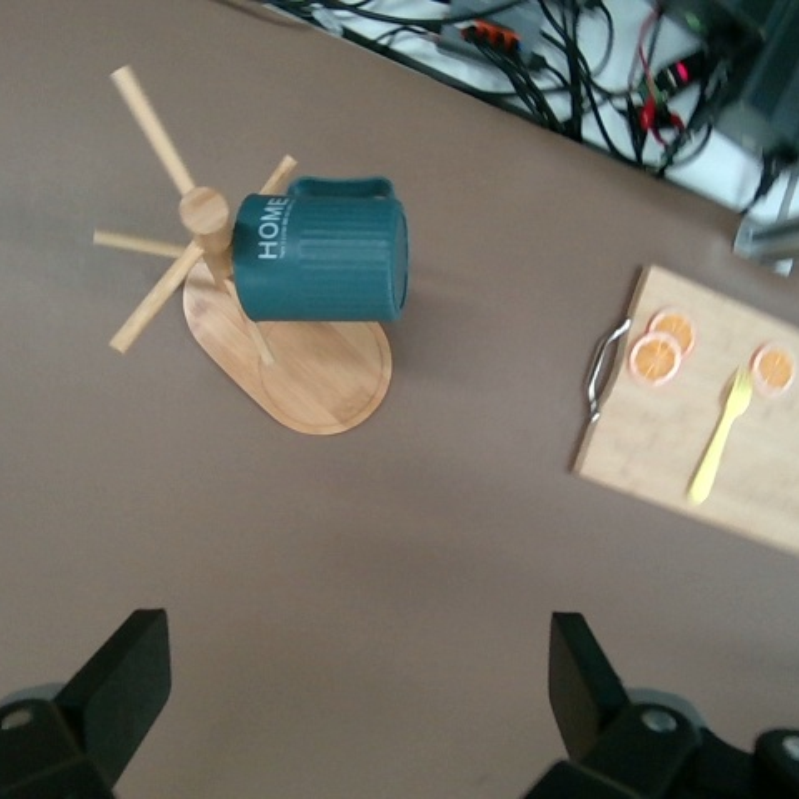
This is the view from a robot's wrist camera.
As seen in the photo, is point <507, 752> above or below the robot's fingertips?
Point <507, 752> appears below the robot's fingertips in the photo.

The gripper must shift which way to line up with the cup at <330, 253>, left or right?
Left, I think.

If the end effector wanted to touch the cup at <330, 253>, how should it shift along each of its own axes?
The gripper should go 3.1cm left, 13.3cm up and 23.0cm forward.

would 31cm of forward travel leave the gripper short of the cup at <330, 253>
no

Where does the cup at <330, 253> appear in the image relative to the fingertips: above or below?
The cup at <330, 253> appears above the fingertips in the image.

